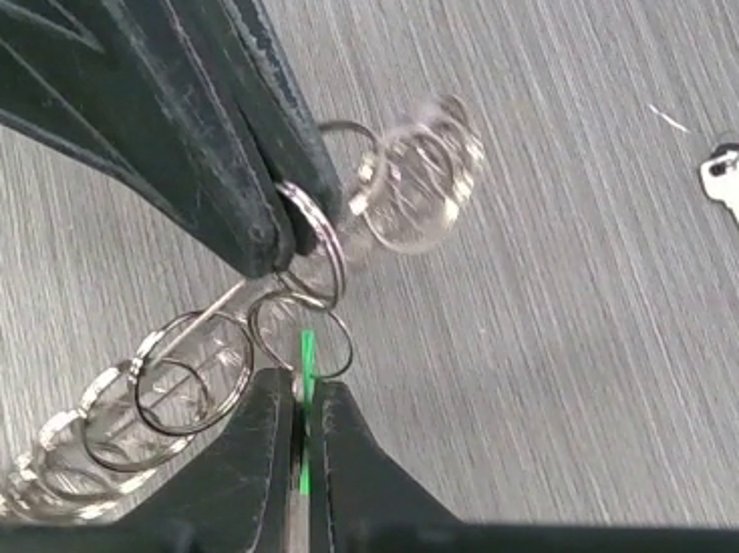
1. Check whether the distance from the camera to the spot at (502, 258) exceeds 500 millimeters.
nope
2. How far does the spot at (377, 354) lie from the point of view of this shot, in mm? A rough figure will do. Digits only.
345
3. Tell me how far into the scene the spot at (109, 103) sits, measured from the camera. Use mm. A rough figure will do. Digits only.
116
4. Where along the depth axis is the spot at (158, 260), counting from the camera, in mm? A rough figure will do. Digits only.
340
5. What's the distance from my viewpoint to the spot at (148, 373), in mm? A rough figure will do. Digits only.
331
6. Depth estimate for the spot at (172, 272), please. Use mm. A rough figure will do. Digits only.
339
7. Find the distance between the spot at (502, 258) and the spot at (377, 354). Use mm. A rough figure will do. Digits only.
74
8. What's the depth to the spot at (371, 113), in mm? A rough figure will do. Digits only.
373
